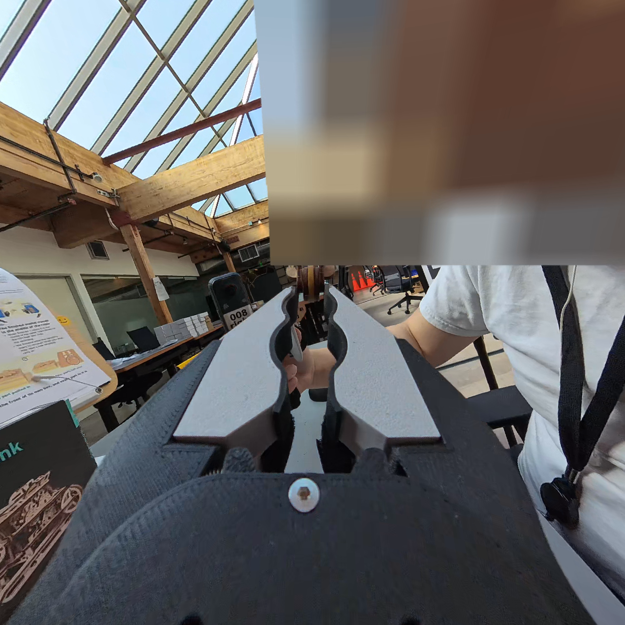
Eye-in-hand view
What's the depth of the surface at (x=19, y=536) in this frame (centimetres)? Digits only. 25.0
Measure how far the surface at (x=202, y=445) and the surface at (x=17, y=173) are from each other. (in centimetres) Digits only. 474.7
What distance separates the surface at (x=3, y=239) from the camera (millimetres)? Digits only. 3806
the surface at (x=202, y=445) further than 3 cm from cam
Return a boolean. True
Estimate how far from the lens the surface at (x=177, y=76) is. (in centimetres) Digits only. 435.3
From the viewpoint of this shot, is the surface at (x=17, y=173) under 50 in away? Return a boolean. False
